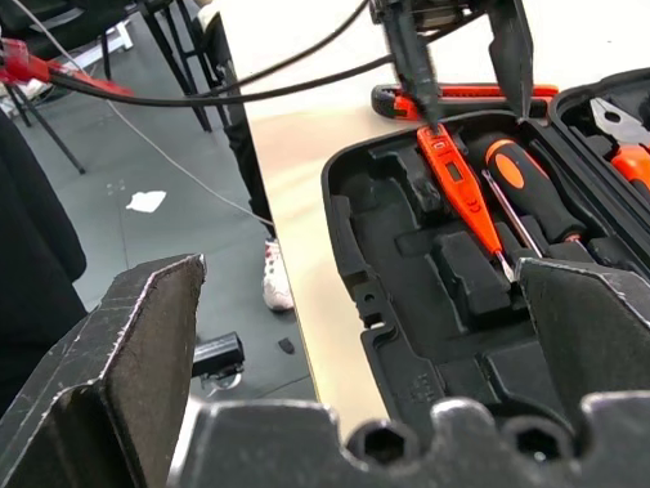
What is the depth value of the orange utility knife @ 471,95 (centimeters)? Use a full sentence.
The camera's distance to the orange utility knife @ 471,95 comes out to 37.7cm.
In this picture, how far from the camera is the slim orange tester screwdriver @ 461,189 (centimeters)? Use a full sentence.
Along the camera's viewing axis, the slim orange tester screwdriver @ 461,189 is 28.2cm out.
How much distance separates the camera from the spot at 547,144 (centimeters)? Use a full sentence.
From the lens, the spot at 547,144 is about 30.0cm away.
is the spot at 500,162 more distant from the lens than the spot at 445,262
yes
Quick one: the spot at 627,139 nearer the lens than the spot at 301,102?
yes
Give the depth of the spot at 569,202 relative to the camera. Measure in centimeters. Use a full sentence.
In this image, the depth of the spot at 569,202 is roughly 27.6cm.
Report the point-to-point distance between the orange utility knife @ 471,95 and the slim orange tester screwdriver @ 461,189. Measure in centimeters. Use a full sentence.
The actual distance between the orange utility knife @ 471,95 and the slim orange tester screwdriver @ 461,189 is close to 12.7cm.
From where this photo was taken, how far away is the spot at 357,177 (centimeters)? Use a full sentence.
The spot at 357,177 lies at roughly 32.9cm from the camera.
